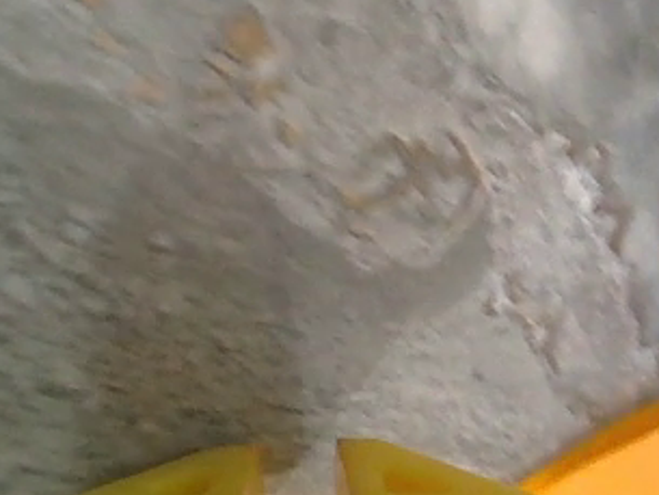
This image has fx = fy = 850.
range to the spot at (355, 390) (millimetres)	101
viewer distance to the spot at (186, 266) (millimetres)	79
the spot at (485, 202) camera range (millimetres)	103
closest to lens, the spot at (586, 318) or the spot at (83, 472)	spot at (83, 472)
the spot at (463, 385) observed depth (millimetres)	115
